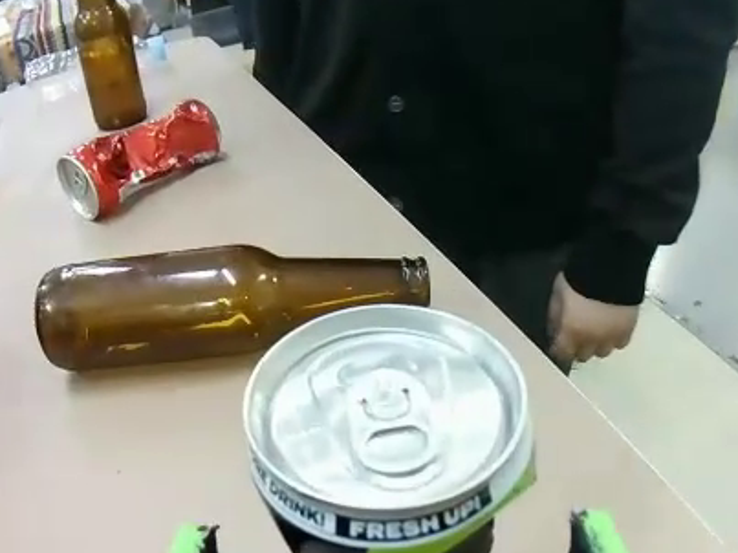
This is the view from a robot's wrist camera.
How much distance lies between the can at (385, 509) and the spot at pixel (458, 310), point to point?
A: 389 millimeters
B: 157 millimeters
C: 612 millimeters
D: 247 millimeters
Answer: D
what depth is the can at (385, 509) at
A: 213 millimeters
B: 104 millimeters
C: 149 millimeters
Answer: B
closer to camera: the spot at pixel (724, 169) or the spot at pixel (341, 81)?
A: the spot at pixel (724, 169)
B: the spot at pixel (341, 81)
Answer: B
Which is further into the scene, the spot at pixel (715, 315) or the spot at pixel (715, 32)?
A: the spot at pixel (715, 315)
B: the spot at pixel (715, 32)
Answer: A
